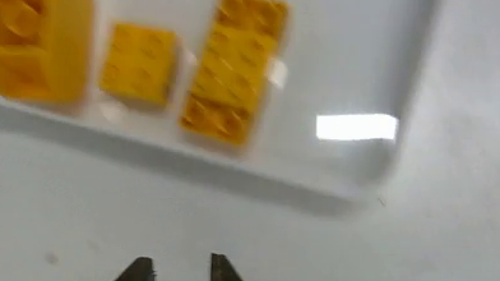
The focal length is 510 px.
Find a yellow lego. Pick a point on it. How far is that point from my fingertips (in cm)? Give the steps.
Where the fingertips would meet: pixel (181, 266), depth ~ 14.9 cm
Yellow lego: pixel (140, 63), depth ~ 21.8 cm
Ahead = object depth - fingertip depth = 21.8 - 14.9 = 6.9 cm
Right of the fingertips ~ -2.0 cm
Down from the fingertips ~ -7.9 cm
Total distance = sqrt(ahead**2 + right**2 + down**2) = sqrt(6.9**2 + (-2.0)**2 + (-7.9)**2) = 10.7 cm
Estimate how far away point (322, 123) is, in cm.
21.4
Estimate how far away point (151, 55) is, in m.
0.215
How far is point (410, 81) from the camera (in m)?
0.206
